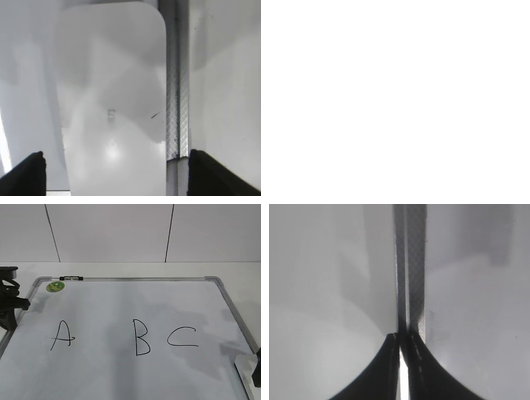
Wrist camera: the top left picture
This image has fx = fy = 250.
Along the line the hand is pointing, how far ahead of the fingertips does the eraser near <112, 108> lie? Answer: That'd be 1.4in.
